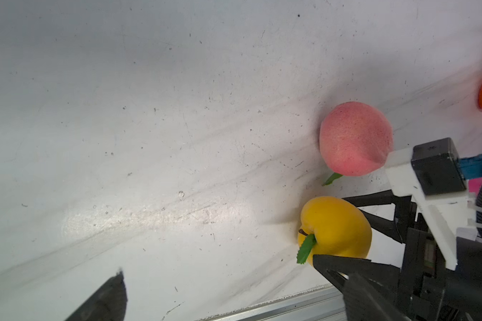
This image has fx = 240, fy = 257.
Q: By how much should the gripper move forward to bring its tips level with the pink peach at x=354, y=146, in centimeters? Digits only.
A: 15
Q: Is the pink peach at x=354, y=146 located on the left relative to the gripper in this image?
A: nope
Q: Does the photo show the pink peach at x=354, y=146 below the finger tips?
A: nope
